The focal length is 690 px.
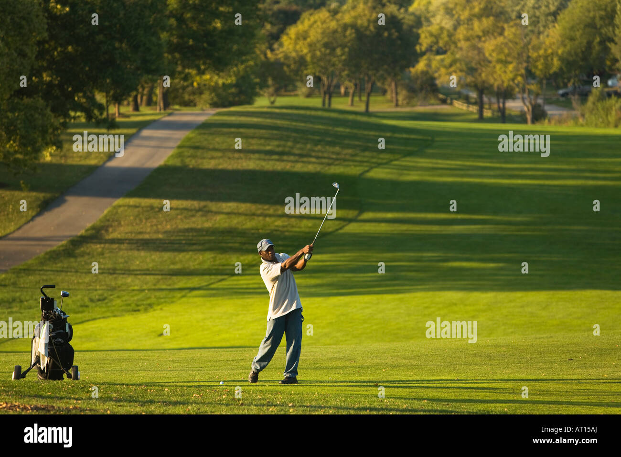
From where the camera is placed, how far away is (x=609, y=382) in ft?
41.9

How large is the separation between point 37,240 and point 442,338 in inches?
947

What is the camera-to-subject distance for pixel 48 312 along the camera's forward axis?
11.6 meters

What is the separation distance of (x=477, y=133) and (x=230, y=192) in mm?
25836

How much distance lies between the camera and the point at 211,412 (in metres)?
9.67

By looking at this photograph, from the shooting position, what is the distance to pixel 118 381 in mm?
12852

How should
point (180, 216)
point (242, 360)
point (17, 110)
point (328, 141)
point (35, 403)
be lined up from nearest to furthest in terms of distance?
point (35, 403) → point (242, 360) → point (17, 110) → point (180, 216) → point (328, 141)

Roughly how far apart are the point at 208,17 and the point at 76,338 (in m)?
26.4

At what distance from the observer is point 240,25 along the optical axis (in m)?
47.1

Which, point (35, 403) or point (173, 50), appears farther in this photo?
point (173, 50)

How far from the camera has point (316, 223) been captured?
1489 inches

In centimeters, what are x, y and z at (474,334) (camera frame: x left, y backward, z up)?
(-484, -2041, -313)

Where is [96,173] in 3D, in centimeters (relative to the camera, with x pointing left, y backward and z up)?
(1415, -4556, 364)

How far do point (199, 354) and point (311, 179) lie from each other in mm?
27132

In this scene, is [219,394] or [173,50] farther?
[173,50]

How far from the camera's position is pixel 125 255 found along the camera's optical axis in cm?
3409

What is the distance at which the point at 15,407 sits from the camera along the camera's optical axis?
30.7ft

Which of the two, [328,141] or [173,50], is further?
[328,141]

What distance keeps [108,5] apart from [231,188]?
14.7 meters

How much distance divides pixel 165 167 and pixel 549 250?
25421 mm

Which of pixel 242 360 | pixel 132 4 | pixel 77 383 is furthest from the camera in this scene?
pixel 132 4

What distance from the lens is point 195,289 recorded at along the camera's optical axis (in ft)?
97.8

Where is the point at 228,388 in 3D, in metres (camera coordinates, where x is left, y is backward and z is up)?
(1.41, -11.81, -2.74)
